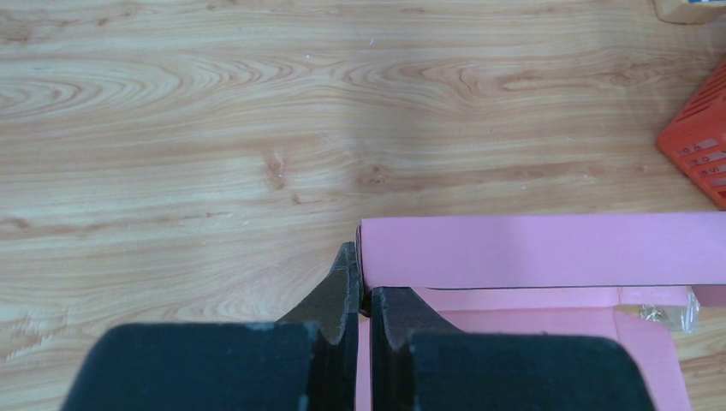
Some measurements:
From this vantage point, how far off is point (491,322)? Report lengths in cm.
I'd say 17.7 centimeters.
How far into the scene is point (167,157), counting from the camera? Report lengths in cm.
The depth is 32.4 centimeters.
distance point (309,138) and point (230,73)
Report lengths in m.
About 0.095 meters, straight-line.
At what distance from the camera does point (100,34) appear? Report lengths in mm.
Point (100,34) sits about 332 millimeters away.
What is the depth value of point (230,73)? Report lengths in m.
Close to 0.342 meters.
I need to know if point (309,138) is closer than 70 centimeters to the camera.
yes
